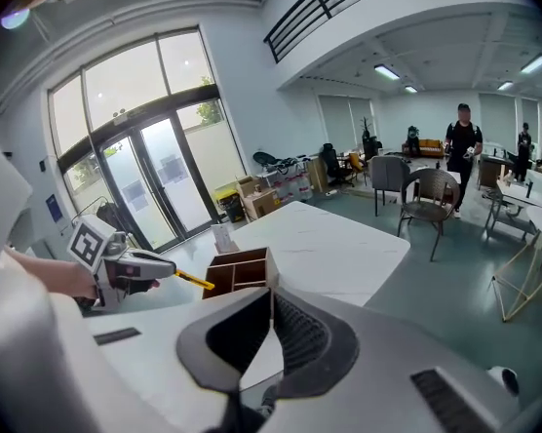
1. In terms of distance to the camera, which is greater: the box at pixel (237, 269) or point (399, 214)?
point (399, 214)
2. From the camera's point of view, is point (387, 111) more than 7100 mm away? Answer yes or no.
no
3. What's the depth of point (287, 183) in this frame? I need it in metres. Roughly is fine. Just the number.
2.72
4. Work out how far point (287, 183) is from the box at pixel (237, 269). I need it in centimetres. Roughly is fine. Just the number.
247
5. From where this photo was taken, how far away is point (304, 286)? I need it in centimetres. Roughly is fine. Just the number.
40
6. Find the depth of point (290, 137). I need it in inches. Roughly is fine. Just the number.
123
